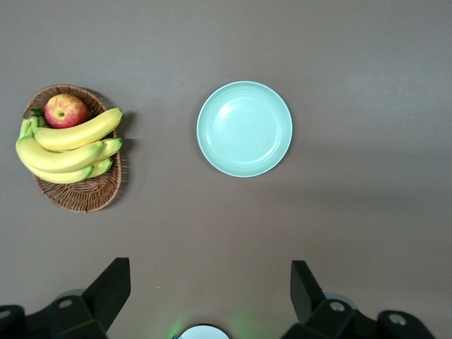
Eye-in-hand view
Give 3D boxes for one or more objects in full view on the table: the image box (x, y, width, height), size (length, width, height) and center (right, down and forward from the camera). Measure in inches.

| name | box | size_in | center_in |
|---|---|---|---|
| turquoise plate | [197, 81, 95, 96] | [7.6, 7.6, 0.8] | [1.6, -3.3, 23.0] |

